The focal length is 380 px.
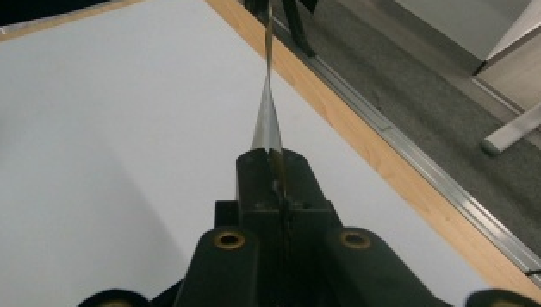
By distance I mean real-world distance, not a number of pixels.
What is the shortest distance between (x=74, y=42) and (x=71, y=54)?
0.94 inches

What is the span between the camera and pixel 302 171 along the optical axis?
10.4 centimetres

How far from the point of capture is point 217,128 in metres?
0.451

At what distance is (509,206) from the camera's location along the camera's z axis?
1.312 metres

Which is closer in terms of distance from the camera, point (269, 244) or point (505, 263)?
point (269, 244)

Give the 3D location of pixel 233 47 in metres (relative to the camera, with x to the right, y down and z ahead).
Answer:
(-0.054, -0.153, 0.539)

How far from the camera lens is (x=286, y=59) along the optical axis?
1.858 ft

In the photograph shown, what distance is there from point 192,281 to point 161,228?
12.88 inches

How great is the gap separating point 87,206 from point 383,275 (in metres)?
0.367

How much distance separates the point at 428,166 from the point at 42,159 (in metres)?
1.243

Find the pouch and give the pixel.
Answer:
[267,111]

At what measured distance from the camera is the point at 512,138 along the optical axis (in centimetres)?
143.4

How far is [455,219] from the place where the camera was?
17.91 inches

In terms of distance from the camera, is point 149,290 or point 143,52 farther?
point 143,52

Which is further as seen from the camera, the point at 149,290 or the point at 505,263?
the point at 505,263

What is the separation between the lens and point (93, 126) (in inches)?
16.52

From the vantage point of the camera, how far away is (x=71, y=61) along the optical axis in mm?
472

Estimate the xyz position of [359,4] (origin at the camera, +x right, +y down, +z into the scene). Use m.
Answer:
(0.422, -0.716, 1.848)
